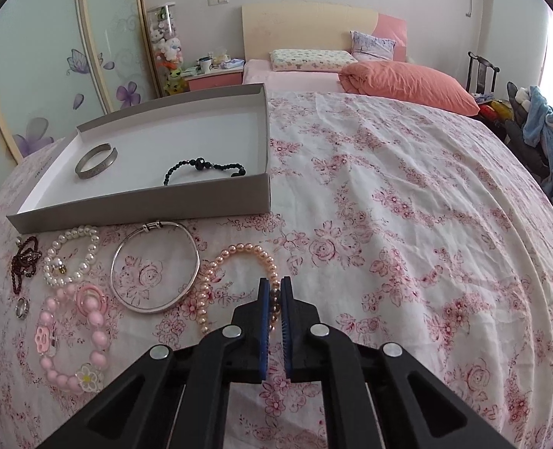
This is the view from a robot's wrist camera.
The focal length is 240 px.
what depth is the spot at x=427, y=235 at
14.8 centimeters
Give the 3D distance separating the metal cuff @ x=96, y=164 and the tray @ x=142, y=208.
16.9 centimeters
The floral sheet @ x=390, y=227 from the spot at x=258, y=407, distance?
14.0 centimeters
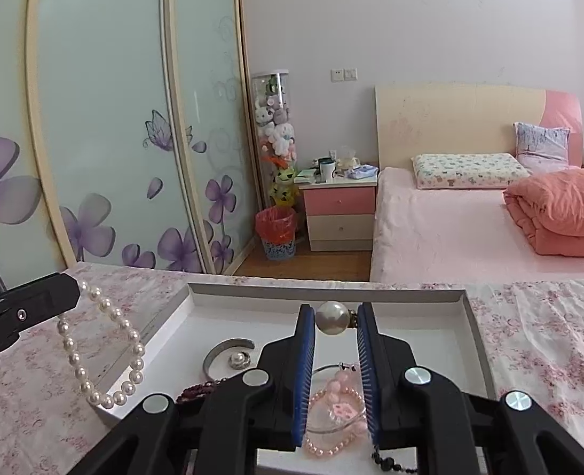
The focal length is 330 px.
what depth is the silver cuff @ x=225, y=357 at
31.3 centimeters
Give the 3D distance separating the red bin @ x=276, y=234 and the pink nightstand @ x=340, y=216.
40.7 centimeters
The silver cuff @ x=225, y=357 from the shallow white tray @ x=471, y=328, distance?
24.0 centimeters
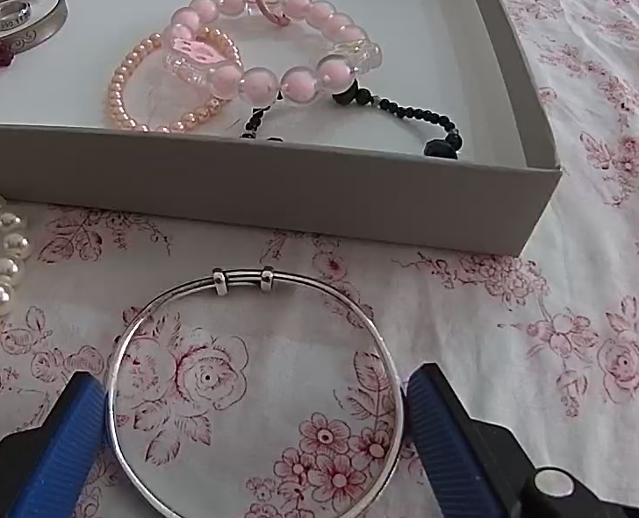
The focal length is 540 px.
what depth is the spot at x=165, y=464 at
11.1 centimeters
Give the 3D distance separating the spot at x=165, y=464 and the grey box tray @ x=136, y=183.
7.3 centimeters
The spot at x=560, y=461 from the spot at x=568, y=159, distance?
11.2 centimeters
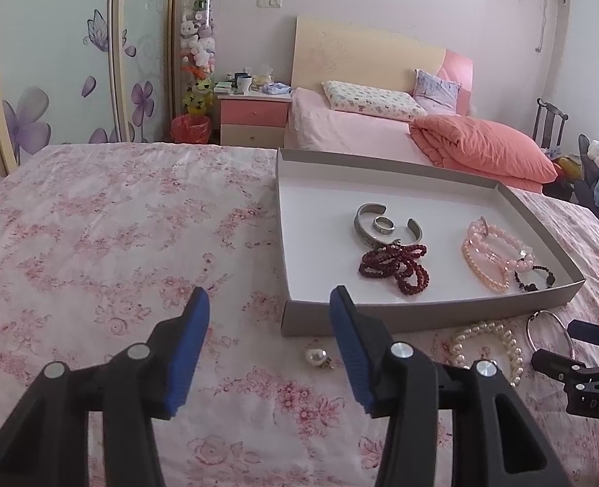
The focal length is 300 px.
what depth is the spot at x=309, y=264 at
23.1 centimeters
Give the 3D distance separating the spot at x=442, y=26 and the small pearl earring @ x=315, y=357.
258.1 centimeters
The spot at x=258, y=286 from the spot at x=274, y=74, distance?
210.5 centimeters
